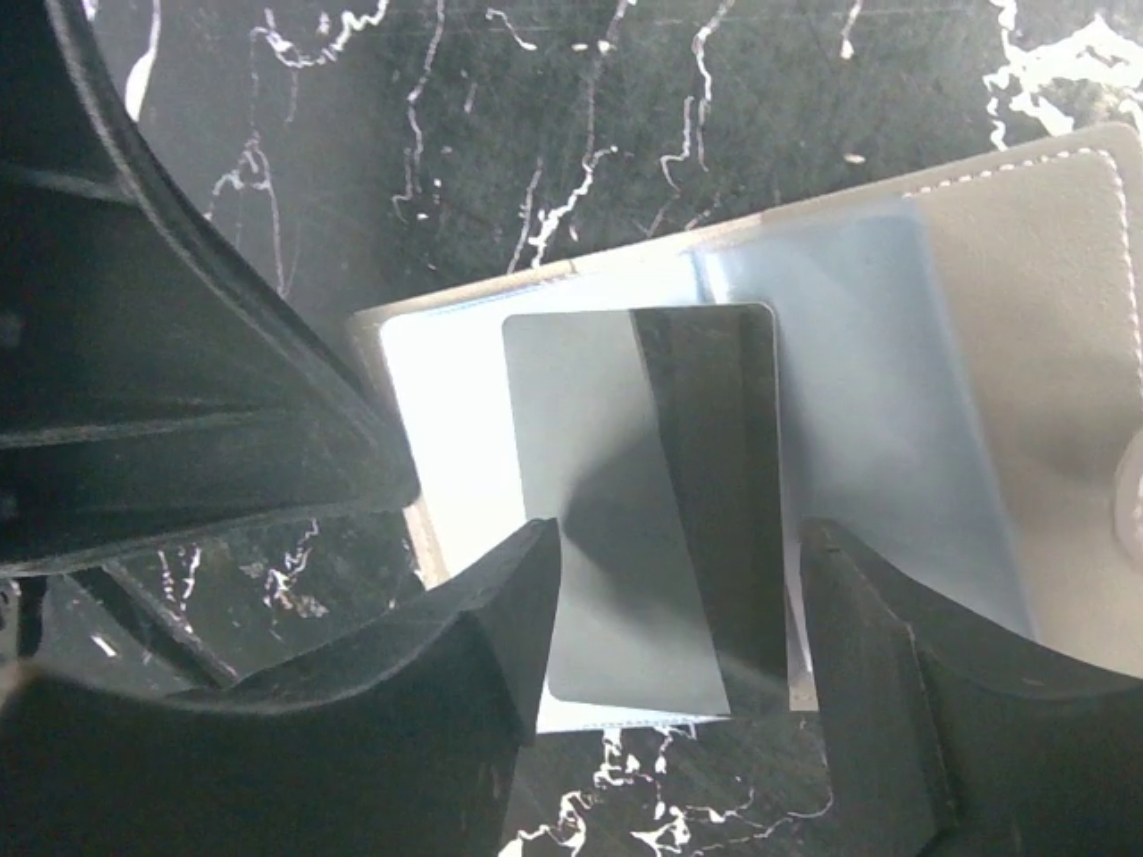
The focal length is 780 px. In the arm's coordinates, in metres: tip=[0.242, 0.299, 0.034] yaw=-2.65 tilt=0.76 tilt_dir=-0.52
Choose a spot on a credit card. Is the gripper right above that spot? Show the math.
Credit card: at (645, 482)
Spot straight below the gripper: (689, 528)
Gap right in the picture ≈ -0.009 m
Gap up in the picture ≈ 0.008 m
Picture right, in the arm's axes = (cos(yaw), sin(yaw)) = (cos(-2.65), sin(-2.65)) = (-0.882, -0.472)
Picture up, in the arm's axes = (-sin(yaw), cos(yaw)) = (0.472, -0.882)
Move = gap right × picture right + gap up × picture up = -0.009 × (-0.882, -0.472) + 0.008 × (0.472, -0.882) = (0.012, -0.003) m
Goal = tip + move = (0.242, 0.299) + (0.012, -0.003) = (0.254, 0.296) m
Length of the move = √(0.012² + (-0.003)²) = 0.012 m
Lined up (within 0.02 m)? 0.012 < 0.02, so yes
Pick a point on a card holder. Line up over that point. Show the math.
Card holder: at (1038, 357)
Spot straight below the gripper: (689, 528)
Gap right in the picture ≈ 0.060 m
Gap up in the picture ≈ 0.037 m
Picture right, in the arm's axes = (cos(yaw), sin(yaw)) = (cos(-2.65), sin(-2.65)) = (-0.882, -0.472)
Picture up, in the arm's axes = (-sin(yaw), cos(yaw)) = (0.472, -0.882)
Move = gap right × picture right + gap up × picture up = 0.060 × (-0.882, -0.472) + 0.037 × (0.472, -0.882) = (-0.035, -0.061) m
Goal = tip + move = (0.242, 0.299) + (-0.035, -0.061) = (0.207, 0.238) m
Length of the move = √((-0.035)² + (-0.061)²) = 0.070 m
Lined up to begin with (within 0.02 m)? 0.070 ≥ 0.02, so no
